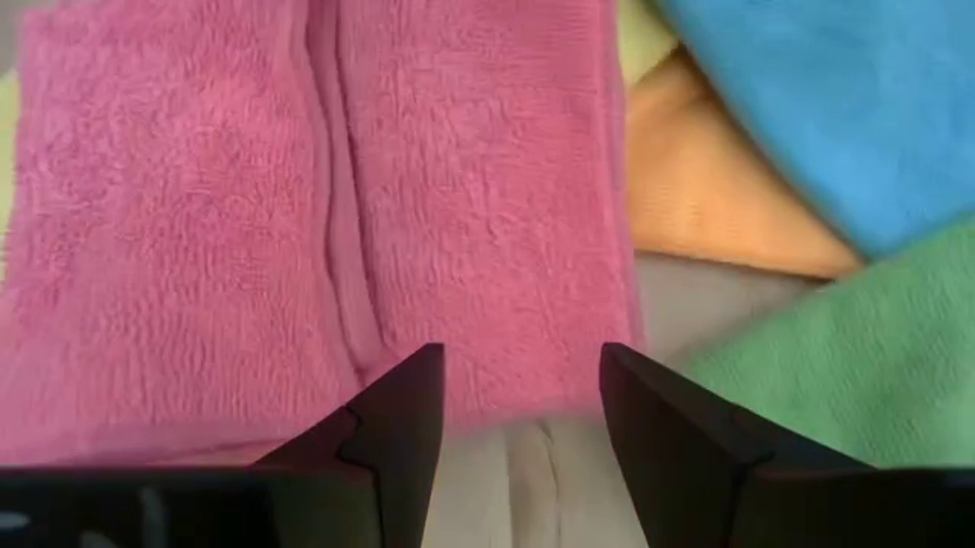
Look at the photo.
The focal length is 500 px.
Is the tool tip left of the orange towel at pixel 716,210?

yes

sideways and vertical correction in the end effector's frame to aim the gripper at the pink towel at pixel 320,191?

left by 5.7 centimeters, then up by 2.9 centimeters

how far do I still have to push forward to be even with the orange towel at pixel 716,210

6.9 centimeters

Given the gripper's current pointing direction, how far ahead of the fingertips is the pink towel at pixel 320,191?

4.5 centimeters

